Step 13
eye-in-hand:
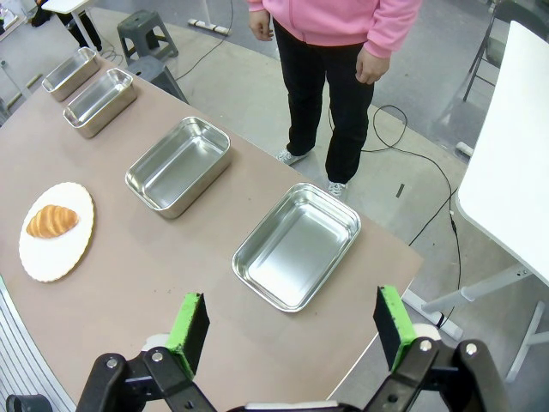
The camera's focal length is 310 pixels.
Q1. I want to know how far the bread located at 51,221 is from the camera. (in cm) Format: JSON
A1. {"estimate_cm": 50.5}

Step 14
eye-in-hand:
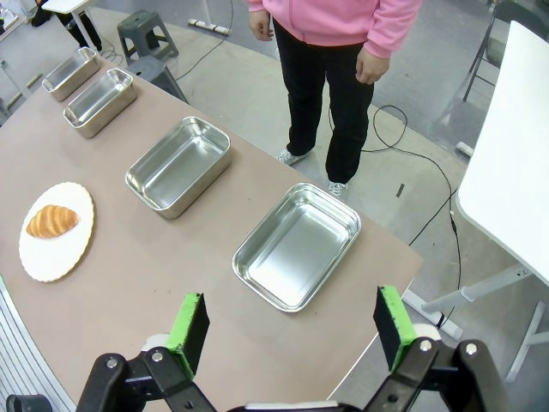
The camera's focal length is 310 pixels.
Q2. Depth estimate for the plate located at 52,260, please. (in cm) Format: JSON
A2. {"estimate_cm": 50.4}

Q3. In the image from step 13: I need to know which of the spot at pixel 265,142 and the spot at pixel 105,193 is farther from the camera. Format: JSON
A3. {"estimate": "spot at pixel 265,142"}

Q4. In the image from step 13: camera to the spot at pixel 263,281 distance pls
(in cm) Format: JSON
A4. {"estimate_cm": 47.8}

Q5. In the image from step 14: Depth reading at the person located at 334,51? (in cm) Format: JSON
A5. {"estimate_cm": 80.6}

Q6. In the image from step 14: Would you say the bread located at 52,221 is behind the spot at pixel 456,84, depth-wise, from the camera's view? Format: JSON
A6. {"estimate": false}

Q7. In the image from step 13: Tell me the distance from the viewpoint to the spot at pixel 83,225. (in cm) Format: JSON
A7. {"estimate_cm": 52.9}

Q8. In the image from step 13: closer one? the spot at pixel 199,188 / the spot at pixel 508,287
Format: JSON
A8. {"estimate": "spot at pixel 199,188"}

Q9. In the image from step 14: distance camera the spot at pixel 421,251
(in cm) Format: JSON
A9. {"estimate_cm": 138.8}

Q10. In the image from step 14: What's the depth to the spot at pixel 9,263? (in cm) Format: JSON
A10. {"estimate_cm": 51.5}

